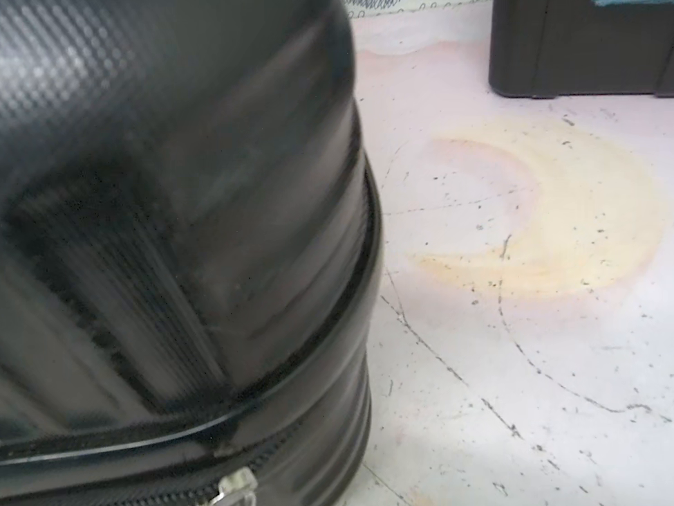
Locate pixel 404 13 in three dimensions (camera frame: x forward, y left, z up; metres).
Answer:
(0.504, -0.061, 0.224)

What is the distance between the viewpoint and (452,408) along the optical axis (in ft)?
0.762

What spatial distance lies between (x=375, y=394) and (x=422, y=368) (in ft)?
0.090

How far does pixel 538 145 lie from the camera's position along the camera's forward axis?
0.348m

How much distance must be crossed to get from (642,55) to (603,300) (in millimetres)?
165

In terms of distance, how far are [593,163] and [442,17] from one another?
230 millimetres

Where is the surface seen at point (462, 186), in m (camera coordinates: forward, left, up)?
(0.331, -0.077, 0.040)

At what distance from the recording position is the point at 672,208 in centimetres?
30.0

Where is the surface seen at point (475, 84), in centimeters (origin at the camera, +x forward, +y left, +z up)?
(40.5, -10.2, 12.3)

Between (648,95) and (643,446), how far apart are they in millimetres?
239

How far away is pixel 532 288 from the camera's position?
0.896 ft

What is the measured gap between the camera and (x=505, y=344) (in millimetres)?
253

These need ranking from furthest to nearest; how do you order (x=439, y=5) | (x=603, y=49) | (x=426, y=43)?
(x=439, y=5)
(x=426, y=43)
(x=603, y=49)

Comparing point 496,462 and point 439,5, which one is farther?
point 439,5

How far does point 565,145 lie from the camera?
13.56 inches

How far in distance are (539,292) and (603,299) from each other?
0.027 m

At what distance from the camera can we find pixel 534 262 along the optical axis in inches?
11.22

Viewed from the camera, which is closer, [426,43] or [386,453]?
[386,453]

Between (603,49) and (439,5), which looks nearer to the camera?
(603,49)

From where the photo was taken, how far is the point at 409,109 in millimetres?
395

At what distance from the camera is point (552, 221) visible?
0.994 ft

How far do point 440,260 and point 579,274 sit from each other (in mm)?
67

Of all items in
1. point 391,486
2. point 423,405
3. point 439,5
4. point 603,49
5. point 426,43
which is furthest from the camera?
point 439,5
